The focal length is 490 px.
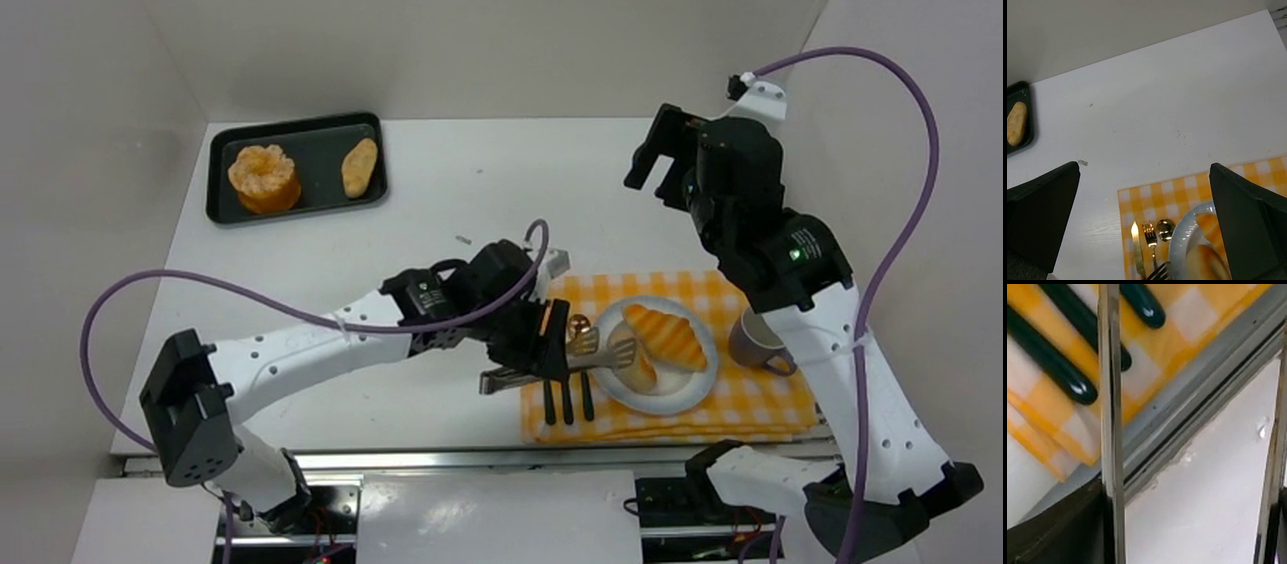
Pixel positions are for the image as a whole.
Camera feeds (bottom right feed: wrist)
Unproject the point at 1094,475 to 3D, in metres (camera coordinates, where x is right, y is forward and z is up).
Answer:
(-0.033, 0.318, -0.033)

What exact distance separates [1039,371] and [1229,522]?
18.8 cm

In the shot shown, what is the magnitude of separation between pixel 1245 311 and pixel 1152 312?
80 mm

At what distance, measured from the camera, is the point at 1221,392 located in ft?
1.117

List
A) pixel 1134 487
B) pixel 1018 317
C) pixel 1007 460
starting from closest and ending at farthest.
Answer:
pixel 1018 317, pixel 1007 460, pixel 1134 487

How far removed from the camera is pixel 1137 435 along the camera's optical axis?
326 millimetres

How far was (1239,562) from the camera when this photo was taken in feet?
1.278

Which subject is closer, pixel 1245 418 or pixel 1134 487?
pixel 1134 487

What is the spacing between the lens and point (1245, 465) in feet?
1.188

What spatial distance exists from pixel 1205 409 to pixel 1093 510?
0.704ft

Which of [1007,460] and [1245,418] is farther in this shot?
[1245,418]

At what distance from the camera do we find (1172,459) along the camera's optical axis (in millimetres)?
333

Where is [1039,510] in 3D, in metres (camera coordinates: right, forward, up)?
(-0.065, 0.306, -0.053)

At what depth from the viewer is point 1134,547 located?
33.8cm

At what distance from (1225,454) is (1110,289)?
145 mm

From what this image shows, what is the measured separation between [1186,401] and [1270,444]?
7.9 centimetres

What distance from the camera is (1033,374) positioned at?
27.2 cm

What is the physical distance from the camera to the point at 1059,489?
12.11 inches

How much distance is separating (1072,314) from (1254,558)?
246mm

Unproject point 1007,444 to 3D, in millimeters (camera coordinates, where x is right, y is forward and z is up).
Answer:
(-78, 286, -12)

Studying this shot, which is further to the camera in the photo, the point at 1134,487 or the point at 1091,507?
the point at 1134,487

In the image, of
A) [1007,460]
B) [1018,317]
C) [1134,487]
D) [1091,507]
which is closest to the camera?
[1091,507]

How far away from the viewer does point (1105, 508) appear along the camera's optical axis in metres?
0.145
